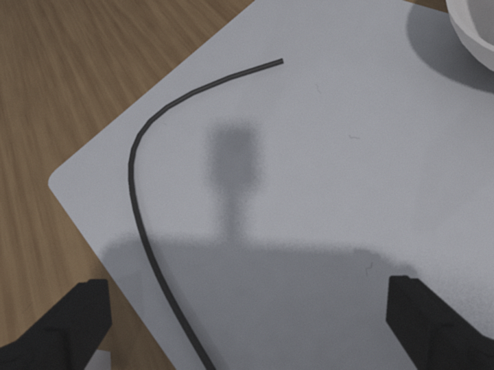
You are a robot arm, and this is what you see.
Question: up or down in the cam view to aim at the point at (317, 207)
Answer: up

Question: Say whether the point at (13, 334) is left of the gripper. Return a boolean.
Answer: true

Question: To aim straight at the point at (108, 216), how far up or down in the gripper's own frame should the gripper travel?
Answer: 3 millimeters up

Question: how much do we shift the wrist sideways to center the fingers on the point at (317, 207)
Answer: 39 millimeters right

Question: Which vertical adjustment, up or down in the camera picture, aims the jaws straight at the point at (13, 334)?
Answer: down

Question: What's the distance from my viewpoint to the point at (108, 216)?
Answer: 233 millimeters

